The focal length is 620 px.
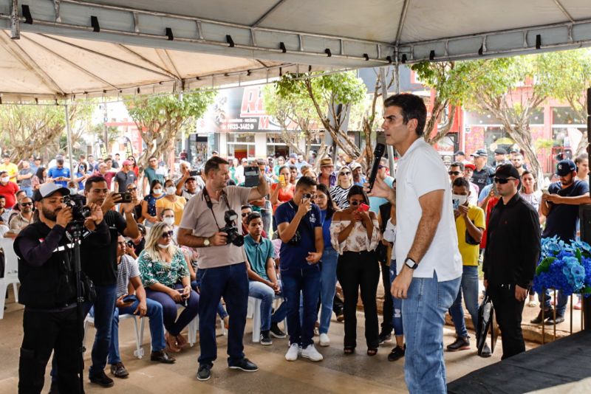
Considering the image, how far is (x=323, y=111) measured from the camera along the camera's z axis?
28188 millimetres

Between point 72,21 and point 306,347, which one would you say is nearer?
point 72,21

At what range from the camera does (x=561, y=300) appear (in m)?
7.20

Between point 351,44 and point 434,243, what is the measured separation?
4.28 meters

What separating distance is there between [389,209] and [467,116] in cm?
2696

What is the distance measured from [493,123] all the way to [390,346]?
27.5 m

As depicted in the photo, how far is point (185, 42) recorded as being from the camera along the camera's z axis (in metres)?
6.02

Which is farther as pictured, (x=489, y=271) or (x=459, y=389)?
(x=489, y=271)

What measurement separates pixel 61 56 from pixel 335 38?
4464mm

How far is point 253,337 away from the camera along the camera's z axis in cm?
702

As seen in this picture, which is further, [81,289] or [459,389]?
[81,289]

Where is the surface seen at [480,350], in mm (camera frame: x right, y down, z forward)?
(1683, 1394, 5637)

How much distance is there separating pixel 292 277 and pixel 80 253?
6.95 feet

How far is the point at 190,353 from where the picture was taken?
261 inches

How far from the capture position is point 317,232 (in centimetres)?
642

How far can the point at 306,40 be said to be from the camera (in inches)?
268

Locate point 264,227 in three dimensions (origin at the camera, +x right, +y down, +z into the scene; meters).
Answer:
(-0.60, 0.58, 11.79)

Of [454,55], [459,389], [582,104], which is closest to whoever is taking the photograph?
[459,389]

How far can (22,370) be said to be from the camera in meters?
4.53

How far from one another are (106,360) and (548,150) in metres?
29.5

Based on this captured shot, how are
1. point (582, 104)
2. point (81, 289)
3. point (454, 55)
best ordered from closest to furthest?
point (81, 289), point (454, 55), point (582, 104)

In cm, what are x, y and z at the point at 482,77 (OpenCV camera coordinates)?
(417, -268, 1386)

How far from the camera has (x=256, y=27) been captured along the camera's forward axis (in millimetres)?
6414
